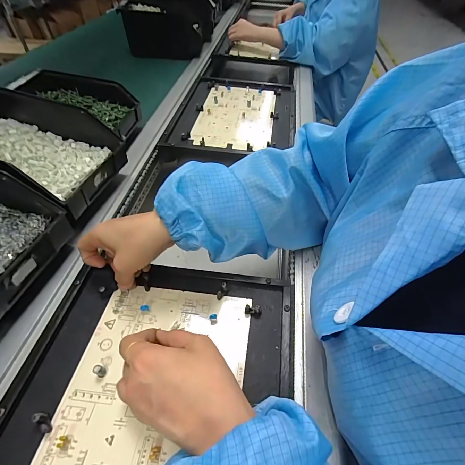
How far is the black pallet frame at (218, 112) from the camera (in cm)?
66.9
